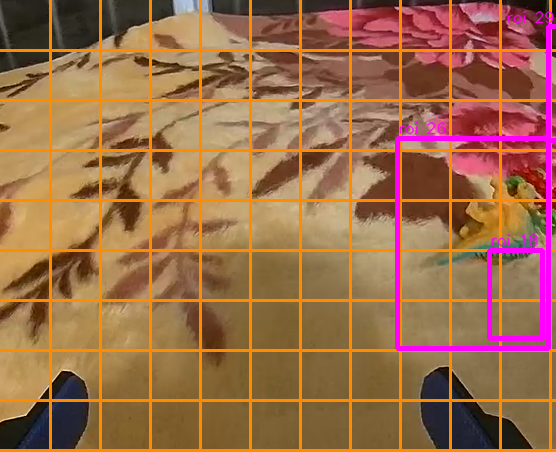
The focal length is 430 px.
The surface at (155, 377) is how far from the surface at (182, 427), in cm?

approx. 3.0 centimetres

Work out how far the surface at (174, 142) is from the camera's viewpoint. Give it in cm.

approx. 34.3 centimetres

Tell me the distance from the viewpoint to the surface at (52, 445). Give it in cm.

approx. 8.2 centimetres

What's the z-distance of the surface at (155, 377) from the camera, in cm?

approx. 17.5 centimetres

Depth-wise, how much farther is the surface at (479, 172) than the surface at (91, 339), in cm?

approx. 13.0 centimetres

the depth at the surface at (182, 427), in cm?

approx. 15.4 centimetres

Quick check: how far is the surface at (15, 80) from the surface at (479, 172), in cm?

approx. 57.1 centimetres

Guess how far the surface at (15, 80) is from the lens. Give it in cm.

approx. 49.5 centimetres

